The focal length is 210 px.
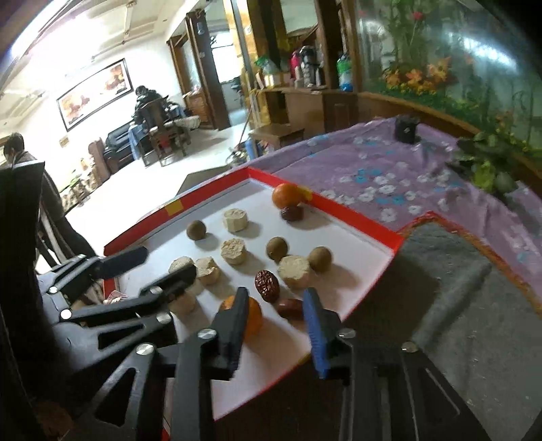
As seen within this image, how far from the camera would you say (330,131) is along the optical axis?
138.8 cm

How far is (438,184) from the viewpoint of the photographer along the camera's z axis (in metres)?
0.273

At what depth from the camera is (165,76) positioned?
9.830 ft

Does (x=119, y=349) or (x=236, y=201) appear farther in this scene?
(x=236, y=201)

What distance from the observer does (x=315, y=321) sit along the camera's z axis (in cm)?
8.9

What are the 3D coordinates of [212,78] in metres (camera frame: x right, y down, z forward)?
(-1.028, -2.784, 2.662)

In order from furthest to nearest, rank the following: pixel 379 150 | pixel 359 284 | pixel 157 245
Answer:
pixel 379 150 → pixel 157 245 → pixel 359 284

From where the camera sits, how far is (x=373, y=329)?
0.147 m

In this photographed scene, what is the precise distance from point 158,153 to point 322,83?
8.179ft

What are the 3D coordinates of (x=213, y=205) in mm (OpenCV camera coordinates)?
(-88, -53, 296)

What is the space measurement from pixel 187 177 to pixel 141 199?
1442 mm

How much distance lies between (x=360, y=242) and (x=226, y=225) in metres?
0.153

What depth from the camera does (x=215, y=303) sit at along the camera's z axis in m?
0.178

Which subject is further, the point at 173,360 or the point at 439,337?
the point at 439,337

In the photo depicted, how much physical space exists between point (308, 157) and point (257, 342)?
342mm

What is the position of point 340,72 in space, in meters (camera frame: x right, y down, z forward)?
(0.476, -1.181, 1.055)

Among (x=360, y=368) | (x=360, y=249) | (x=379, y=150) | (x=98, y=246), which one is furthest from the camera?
(x=98, y=246)

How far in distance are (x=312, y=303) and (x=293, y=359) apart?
0.213 feet

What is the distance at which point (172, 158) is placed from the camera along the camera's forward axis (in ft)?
9.066

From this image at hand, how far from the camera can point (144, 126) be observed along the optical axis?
242.7 centimetres

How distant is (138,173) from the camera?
270.5 centimetres

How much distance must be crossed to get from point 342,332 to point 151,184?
2.755 metres

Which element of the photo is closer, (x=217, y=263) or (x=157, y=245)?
(x=217, y=263)
